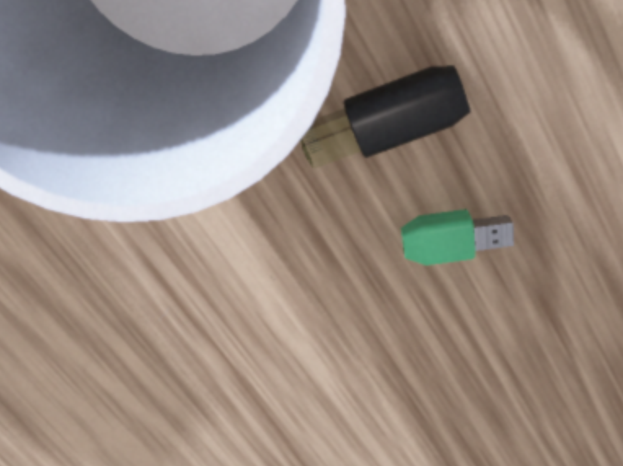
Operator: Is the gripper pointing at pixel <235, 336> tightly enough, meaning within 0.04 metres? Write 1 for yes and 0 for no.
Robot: 0
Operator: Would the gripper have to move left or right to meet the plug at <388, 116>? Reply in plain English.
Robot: Looks like right.
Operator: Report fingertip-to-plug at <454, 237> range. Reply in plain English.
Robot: Around 0.122 metres, I'd say.
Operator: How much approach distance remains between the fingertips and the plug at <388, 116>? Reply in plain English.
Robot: Roughly 0.101 metres ahead of the tips.
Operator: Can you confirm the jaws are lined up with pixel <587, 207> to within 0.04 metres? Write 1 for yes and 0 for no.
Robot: 0
